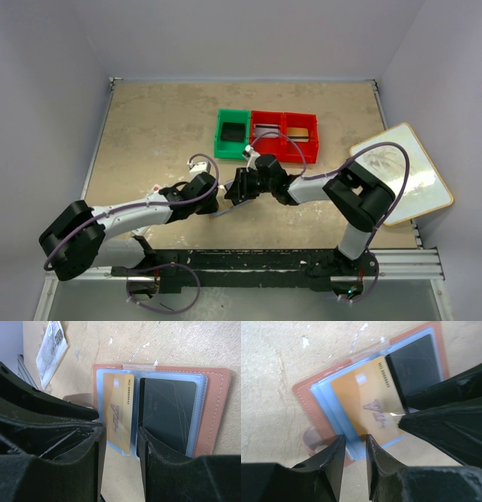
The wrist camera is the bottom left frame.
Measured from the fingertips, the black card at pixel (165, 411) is 48 mm away.
